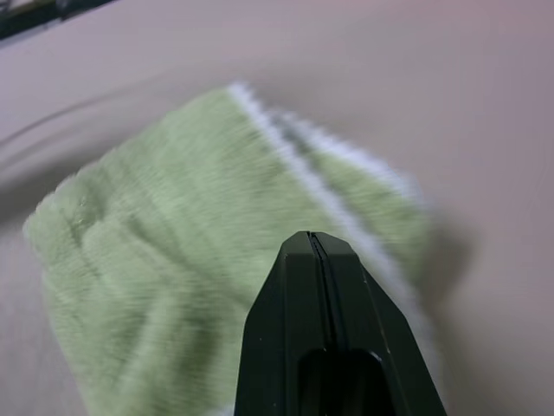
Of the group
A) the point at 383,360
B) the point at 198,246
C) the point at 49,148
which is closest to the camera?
the point at 383,360

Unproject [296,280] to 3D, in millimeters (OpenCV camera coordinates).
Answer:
(5, 14, 69)

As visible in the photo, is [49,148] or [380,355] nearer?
[380,355]

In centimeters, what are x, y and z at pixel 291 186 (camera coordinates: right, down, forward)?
(0.7, -0.9, 13.6)

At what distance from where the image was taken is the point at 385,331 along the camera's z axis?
0.061m

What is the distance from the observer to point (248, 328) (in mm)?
65

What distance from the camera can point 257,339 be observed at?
6.2 cm

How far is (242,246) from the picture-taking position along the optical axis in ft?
0.409

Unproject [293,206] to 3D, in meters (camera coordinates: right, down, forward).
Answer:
(0.008, -0.001, 0.129)

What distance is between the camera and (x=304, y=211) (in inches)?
5.02

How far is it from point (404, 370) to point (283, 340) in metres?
0.021

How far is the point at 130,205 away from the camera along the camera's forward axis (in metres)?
0.153

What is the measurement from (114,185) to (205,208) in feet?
0.166

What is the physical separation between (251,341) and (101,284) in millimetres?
97

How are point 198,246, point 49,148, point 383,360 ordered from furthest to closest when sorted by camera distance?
point 49,148
point 198,246
point 383,360

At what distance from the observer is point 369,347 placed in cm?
5.8

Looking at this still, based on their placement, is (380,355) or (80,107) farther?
(80,107)

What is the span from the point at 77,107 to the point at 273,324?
314 millimetres

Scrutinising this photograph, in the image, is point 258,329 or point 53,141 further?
point 53,141

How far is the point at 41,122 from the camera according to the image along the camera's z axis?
0.294 m

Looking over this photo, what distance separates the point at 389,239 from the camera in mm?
123

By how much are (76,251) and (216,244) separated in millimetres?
71
